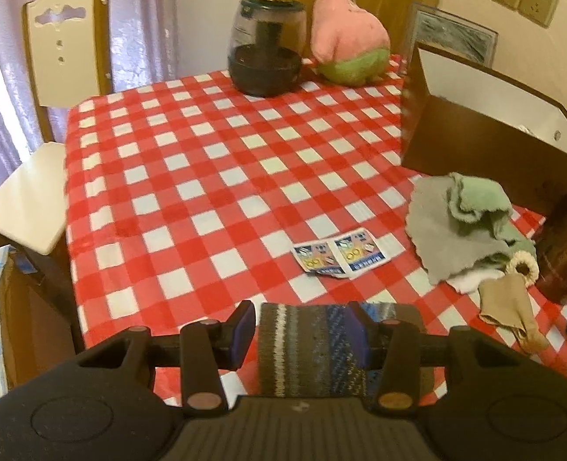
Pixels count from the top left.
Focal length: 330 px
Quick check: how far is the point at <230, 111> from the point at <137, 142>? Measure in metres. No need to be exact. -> Roughly 0.15 metres
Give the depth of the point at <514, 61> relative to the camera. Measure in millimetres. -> Roughly 536 millimetres
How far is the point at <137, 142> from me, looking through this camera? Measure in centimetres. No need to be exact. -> Roughly 41 centimetres
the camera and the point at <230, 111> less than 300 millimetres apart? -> No
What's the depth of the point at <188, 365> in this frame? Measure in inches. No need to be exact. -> Roughly 3 inches
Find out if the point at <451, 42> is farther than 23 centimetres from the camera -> Yes
